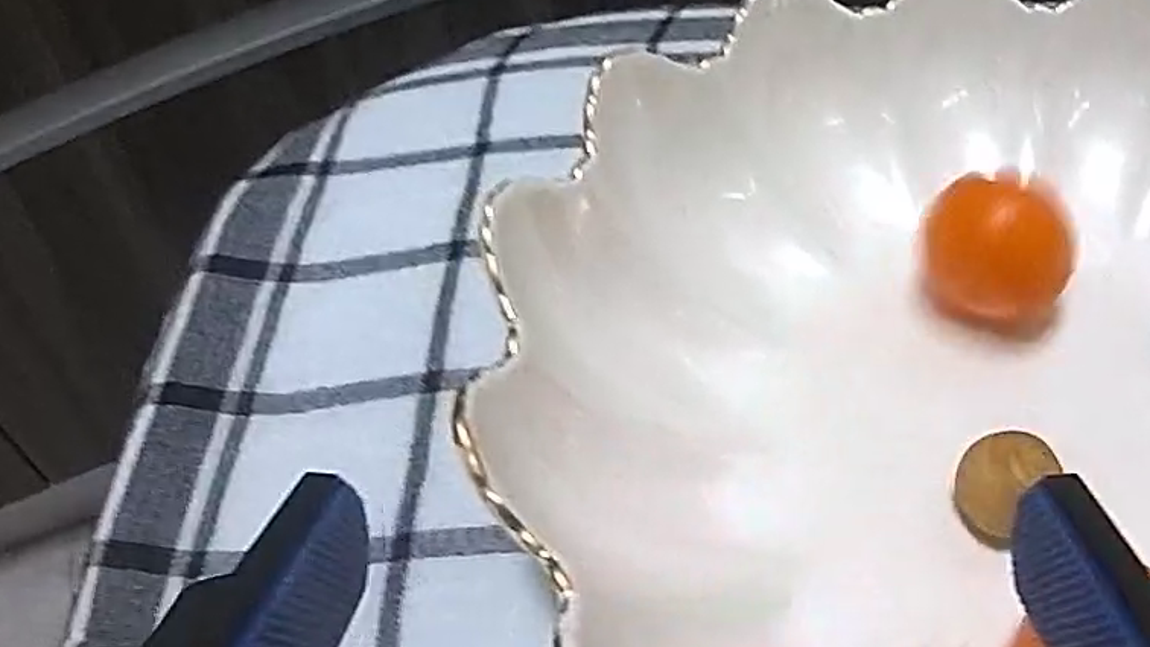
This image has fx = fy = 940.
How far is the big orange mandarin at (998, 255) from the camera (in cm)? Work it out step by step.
True size ≈ 4.3 cm
Endpoints: (998, 175), (998, 328)
Size in the image = 328 - 175 = 153 px
Depth = focal length * true size / size in the image = 940 * 4.3 / 153 = 26.4 cm
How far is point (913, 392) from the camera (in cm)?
25.6
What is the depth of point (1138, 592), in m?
0.082
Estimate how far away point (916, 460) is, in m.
0.238
